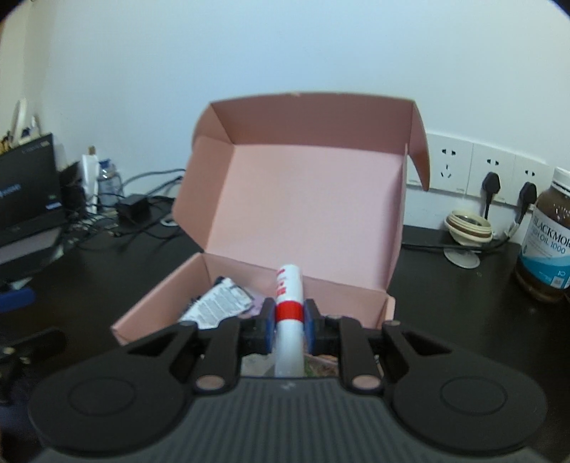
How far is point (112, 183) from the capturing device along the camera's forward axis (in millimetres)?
588

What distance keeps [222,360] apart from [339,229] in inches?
6.14

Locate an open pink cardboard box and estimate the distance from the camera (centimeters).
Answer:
(306,185), 21.9 centimeters

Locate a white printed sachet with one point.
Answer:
(217, 302)

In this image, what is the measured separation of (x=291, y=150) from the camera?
0.227 metres

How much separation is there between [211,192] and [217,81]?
32.7 centimetres

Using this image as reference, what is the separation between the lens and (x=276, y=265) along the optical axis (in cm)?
21.8

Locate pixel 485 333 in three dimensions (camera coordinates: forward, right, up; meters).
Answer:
(0.202, 0.204, -0.092)

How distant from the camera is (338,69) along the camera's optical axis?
0.352 metres

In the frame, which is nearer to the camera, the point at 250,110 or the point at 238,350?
the point at 238,350

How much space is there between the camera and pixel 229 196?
241mm

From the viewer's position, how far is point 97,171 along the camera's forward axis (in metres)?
0.612

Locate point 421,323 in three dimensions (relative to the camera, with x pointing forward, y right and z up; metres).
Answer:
(0.229, 0.133, -0.079)

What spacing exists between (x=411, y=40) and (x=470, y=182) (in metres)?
0.251

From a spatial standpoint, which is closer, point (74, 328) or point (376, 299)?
point (376, 299)

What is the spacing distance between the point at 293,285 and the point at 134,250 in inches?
12.76

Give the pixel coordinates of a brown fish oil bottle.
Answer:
(545, 245)

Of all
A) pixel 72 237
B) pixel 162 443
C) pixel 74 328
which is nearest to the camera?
pixel 162 443

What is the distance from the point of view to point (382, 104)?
15.9 centimetres

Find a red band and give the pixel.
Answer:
(289, 310)

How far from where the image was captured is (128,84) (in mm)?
477
